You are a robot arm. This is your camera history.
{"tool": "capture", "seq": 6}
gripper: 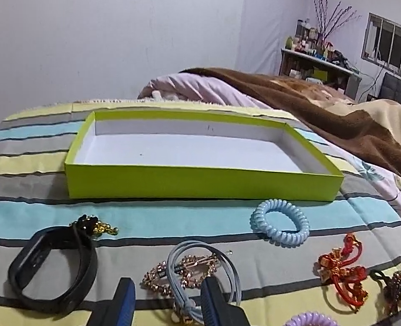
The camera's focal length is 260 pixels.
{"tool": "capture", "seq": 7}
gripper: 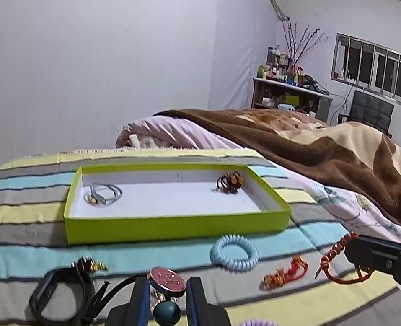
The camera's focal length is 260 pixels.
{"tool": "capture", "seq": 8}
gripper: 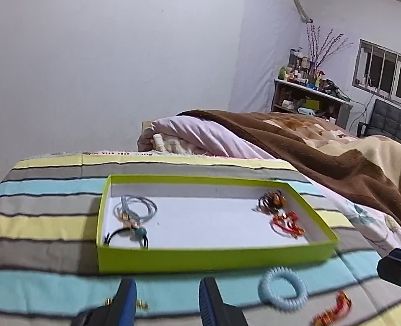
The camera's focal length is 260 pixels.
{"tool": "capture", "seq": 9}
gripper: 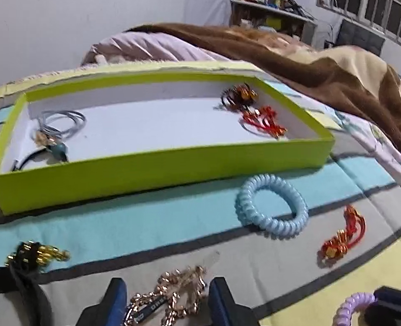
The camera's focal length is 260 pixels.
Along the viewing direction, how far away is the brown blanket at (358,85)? About 25.9 inches.
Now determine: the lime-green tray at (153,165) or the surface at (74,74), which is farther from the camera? Farther: the surface at (74,74)
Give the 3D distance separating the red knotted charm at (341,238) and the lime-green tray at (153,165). 5.4 inches or so.
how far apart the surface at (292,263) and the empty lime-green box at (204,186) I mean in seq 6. ~3.9 inches
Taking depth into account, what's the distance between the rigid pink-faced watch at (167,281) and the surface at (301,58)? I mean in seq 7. It comes to 114.0 inches.
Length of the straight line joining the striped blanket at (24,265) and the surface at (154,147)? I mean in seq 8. About 24.8 inches, straight-line.
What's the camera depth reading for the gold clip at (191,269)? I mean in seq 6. Roughly 6.3 inches.
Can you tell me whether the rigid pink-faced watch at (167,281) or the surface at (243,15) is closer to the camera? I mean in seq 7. It looks like the rigid pink-faced watch at (167,281) is nearer.
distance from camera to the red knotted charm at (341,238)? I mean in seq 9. I'd estimate 6.2 inches.
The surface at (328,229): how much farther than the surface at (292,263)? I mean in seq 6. Just about 1.8 inches.
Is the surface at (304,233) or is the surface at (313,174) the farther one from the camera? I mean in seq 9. My answer is the surface at (313,174).
